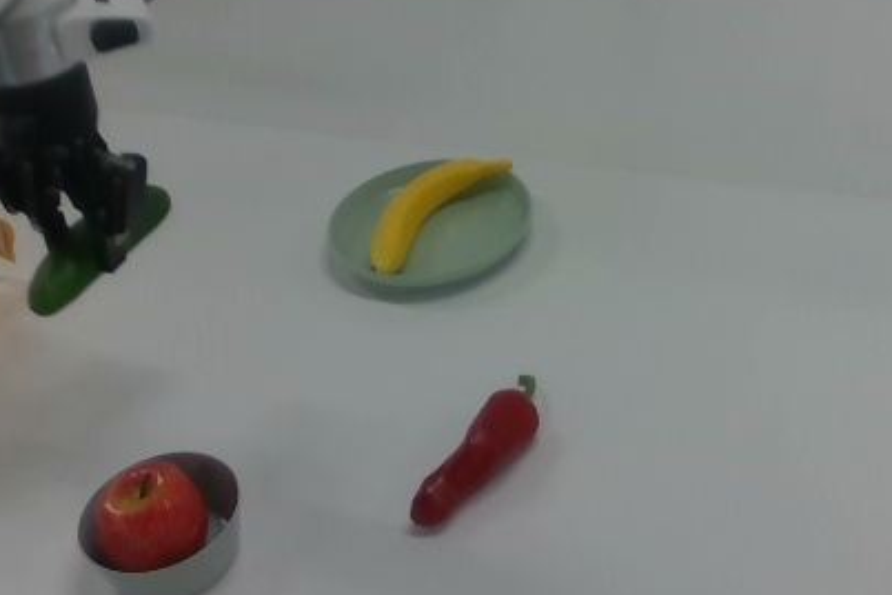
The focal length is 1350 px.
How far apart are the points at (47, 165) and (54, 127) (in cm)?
5.4
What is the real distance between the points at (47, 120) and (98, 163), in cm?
5.2
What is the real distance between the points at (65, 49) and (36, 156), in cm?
10.8
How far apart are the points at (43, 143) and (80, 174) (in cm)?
4.3
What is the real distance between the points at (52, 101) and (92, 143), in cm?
4.9
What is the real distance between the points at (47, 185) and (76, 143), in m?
0.054
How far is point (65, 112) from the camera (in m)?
0.936
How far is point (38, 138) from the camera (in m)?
0.936
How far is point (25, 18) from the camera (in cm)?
88.2
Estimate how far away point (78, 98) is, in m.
0.942
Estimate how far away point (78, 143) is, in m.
0.957
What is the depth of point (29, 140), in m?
0.937
